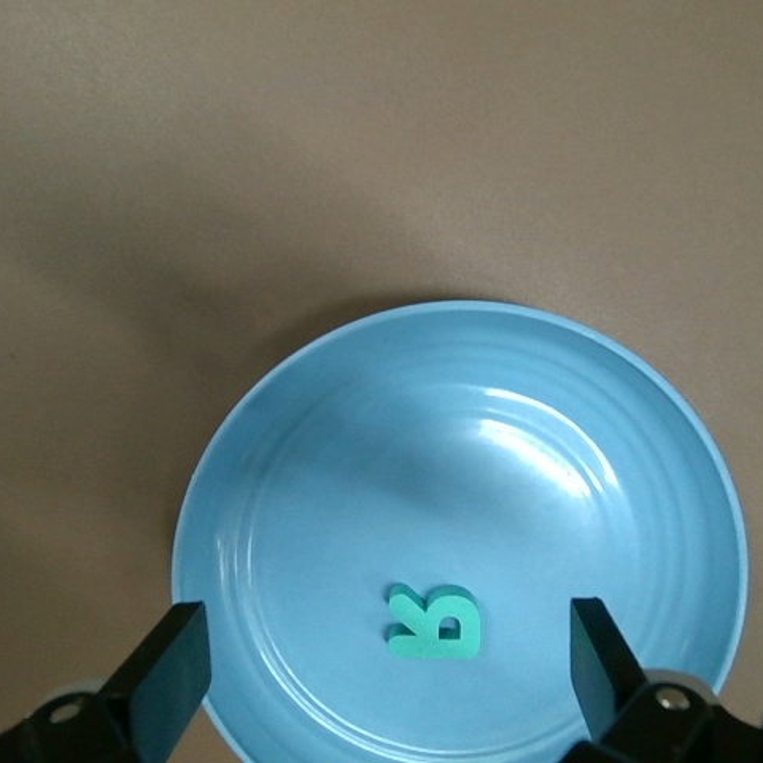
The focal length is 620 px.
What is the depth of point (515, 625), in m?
0.232
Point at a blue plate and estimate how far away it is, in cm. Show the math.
Location: (460, 542)
Edges: (177, 532), (744, 532)
Apparent size = 744 - 177 = 567 px
Actual size ~ 19.1 cm
Depth = focal length * actual size / apparent size = 620 * 19.1 / 567 = 20.9 cm
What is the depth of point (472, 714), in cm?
23.4
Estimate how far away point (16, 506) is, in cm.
22.5
